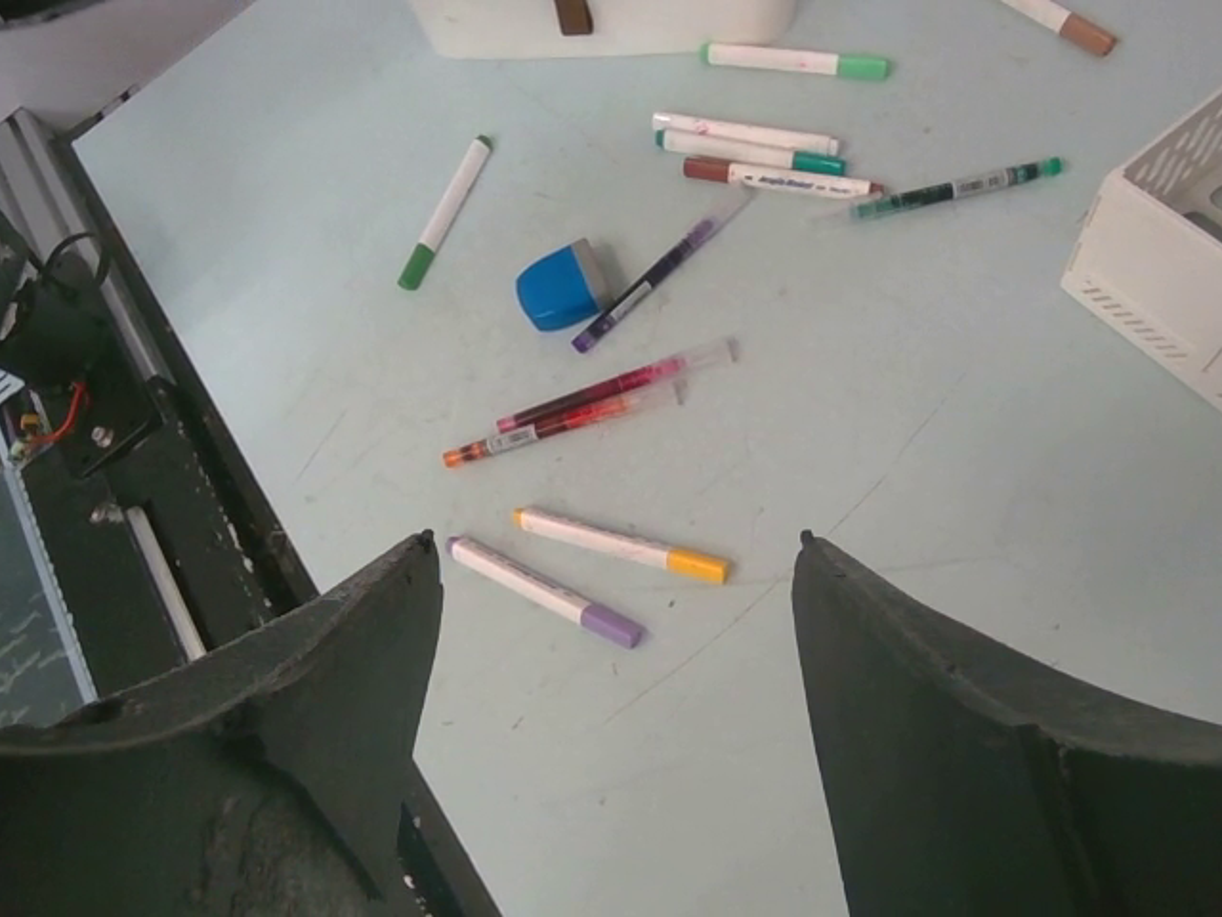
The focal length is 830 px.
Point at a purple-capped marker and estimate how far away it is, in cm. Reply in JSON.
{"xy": [585, 612], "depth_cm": 42.8}
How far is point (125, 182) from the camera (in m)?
0.666
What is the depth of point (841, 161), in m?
0.489
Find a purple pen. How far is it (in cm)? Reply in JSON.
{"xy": [703, 230], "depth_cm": 50.1}
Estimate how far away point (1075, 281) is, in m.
0.423
